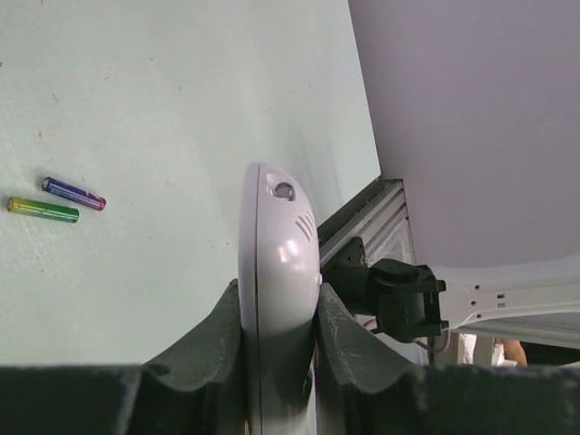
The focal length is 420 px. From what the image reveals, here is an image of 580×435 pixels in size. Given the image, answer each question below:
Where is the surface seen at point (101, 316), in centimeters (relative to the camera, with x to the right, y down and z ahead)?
(-14.0, 7.3, 31.0)

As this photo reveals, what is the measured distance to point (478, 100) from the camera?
0.670 m

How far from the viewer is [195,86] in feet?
1.286

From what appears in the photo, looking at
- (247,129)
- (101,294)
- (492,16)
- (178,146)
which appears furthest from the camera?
(492,16)

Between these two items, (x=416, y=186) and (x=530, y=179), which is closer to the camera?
(x=530, y=179)

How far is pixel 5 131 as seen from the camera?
0.262m

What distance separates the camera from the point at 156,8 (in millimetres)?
359

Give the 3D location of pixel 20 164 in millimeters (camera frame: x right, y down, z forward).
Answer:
(-172, -34, 268)

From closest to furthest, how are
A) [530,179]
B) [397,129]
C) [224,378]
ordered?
[224,378]
[530,179]
[397,129]

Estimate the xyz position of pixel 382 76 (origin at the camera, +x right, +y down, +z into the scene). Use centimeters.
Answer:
(15.9, -24.3, 73.7)

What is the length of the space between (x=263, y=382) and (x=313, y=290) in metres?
0.027

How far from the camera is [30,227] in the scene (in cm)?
27.1

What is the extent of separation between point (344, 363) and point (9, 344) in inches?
10.30

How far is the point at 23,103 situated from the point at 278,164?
274 mm

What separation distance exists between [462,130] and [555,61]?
157mm

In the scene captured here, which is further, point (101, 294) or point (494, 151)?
point (494, 151)

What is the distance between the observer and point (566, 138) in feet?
2.053

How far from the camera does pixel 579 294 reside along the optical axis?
45.2 centimetres

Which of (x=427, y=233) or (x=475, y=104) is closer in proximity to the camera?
(x=475, y=104)

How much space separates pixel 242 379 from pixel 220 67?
1.217 ft

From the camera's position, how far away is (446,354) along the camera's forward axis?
924mm

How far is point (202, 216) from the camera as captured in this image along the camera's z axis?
0.396 meters

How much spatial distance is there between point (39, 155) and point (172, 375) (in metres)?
0.260
